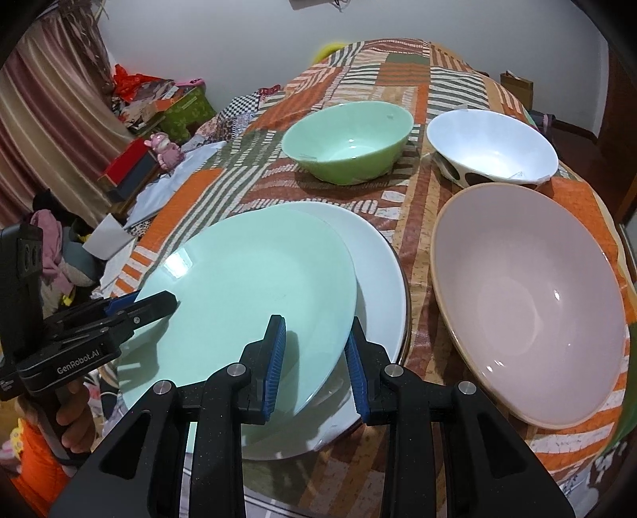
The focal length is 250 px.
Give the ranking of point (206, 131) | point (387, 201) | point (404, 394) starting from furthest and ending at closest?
point (206, 131) → point (387, 201) → point (404, 394)

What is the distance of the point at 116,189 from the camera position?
2.681 feet

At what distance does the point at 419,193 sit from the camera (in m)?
0.198

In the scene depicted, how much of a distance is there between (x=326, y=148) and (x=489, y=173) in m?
0.196

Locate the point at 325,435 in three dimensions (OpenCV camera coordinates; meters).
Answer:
(0.007, 0.084, 0.100)

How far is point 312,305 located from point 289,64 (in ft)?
5.523

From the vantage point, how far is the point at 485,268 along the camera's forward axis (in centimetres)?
13.6

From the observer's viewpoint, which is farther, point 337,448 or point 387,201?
point 387,201

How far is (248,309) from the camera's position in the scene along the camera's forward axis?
151mm

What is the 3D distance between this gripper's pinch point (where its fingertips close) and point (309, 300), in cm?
1.8

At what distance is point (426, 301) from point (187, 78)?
2.070 m

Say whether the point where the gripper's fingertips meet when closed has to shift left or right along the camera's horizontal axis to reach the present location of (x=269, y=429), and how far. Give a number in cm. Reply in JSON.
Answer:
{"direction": "left", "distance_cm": 1.9}

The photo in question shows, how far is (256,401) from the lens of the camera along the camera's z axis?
0.067m

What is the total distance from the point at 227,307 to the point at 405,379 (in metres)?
0.123

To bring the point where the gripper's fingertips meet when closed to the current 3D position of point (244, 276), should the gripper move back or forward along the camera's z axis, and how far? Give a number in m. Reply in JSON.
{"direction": "forward", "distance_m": 0.040}

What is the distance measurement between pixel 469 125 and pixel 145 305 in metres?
0.363

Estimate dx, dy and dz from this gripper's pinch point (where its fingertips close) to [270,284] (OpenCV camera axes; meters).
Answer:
(-0.027, -0.024, 0.028)

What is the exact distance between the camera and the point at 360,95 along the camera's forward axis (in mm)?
387

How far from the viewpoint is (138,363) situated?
13.3cm

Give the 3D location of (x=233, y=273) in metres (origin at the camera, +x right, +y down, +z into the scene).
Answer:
(-0.057, 0.006, 0.175)

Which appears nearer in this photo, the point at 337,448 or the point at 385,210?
the point at 337,448

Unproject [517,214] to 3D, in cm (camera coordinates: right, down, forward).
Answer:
(14.3, -3.5, 12.4)

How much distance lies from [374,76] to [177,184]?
631 millimetres

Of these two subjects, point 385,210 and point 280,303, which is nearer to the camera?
point 280,303

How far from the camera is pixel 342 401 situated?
0.357 ft

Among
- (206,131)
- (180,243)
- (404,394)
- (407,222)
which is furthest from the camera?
(206,131)

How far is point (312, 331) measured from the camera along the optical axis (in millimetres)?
121
